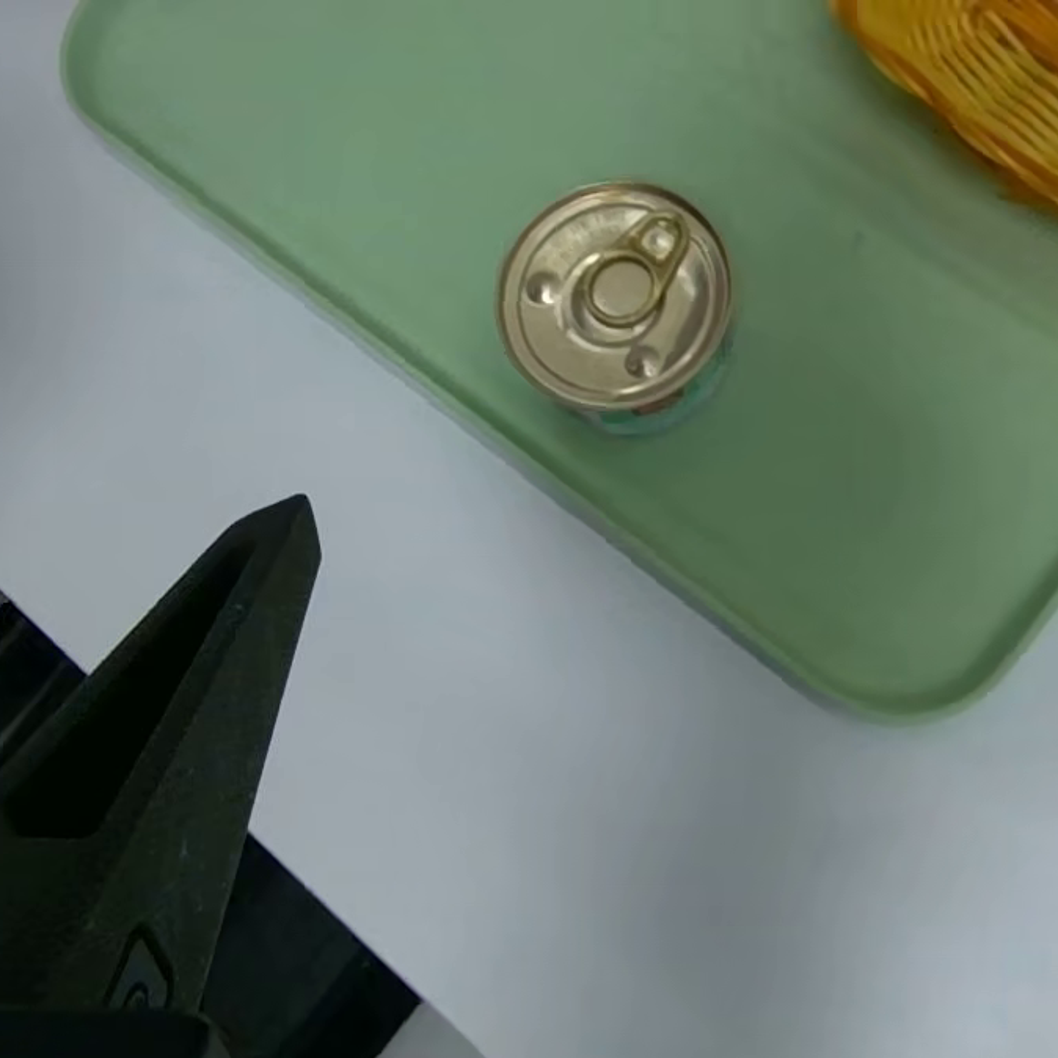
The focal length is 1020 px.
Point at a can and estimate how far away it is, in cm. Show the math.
Location: (616, 269)
Edge pixels: (498, 308), (730, 308)
Apparent size = 730 - 498 = 232 px
True size ≈ 6.4 cm
Depth = focal length × true size / apparent size = 1020 × 6.4 / 232 = 28.1 cm
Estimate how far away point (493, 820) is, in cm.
30.2
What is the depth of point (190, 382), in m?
0.341
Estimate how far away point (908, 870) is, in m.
0.280
